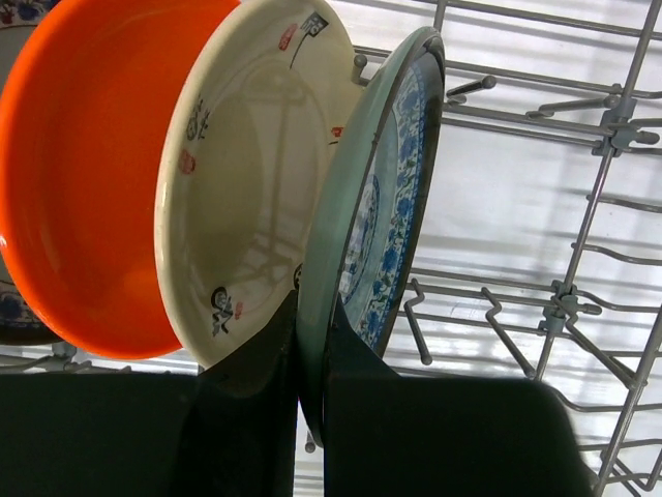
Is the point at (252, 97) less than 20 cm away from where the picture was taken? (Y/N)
Y
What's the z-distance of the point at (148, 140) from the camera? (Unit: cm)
Approximately 15.2 cm.
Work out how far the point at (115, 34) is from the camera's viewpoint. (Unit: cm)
12.4 cm or so.
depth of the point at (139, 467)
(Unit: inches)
About 1.2 in.
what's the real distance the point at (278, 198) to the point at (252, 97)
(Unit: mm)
46 mm
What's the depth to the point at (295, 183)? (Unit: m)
It's 0.186 m away.
